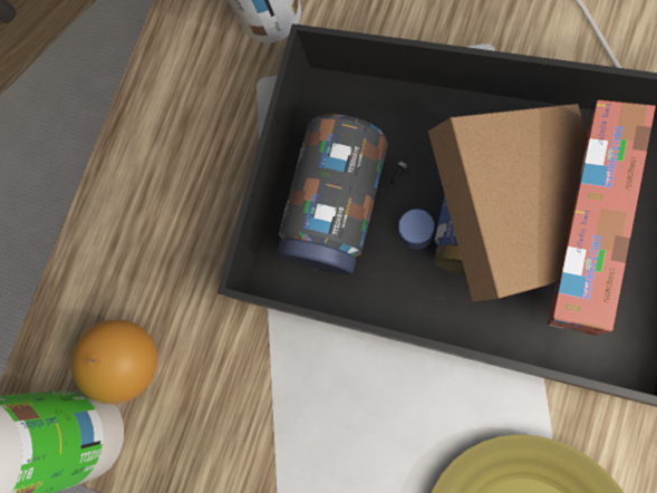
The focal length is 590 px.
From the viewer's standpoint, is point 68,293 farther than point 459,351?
Yes

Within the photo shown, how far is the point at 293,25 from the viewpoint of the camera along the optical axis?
1.795 ft

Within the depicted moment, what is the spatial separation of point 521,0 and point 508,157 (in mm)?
253

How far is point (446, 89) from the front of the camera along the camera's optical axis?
1.932ft

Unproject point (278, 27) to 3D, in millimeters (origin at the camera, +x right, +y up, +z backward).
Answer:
(-52, 228, -608)

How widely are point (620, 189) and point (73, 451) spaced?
47.1cm

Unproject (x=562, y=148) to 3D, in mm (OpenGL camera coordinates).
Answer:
(180, 75, -460)

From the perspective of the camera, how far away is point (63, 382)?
1.949 ft

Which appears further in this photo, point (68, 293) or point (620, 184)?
point (68, 293)

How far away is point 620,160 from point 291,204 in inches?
10.18

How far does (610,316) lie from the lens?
15.86 inches

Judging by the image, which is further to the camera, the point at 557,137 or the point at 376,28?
the point at 376,28

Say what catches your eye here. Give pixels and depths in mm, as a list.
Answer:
- jar (332,193): 506 mm
- cylinder (416,229): 536 mm
- box (602,218): 415 mm

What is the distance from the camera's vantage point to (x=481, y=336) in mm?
540

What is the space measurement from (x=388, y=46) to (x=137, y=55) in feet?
0.971

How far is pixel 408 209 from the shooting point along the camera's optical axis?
0.572 metres

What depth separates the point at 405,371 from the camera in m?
0.546

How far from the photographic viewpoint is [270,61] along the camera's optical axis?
2.058 feet
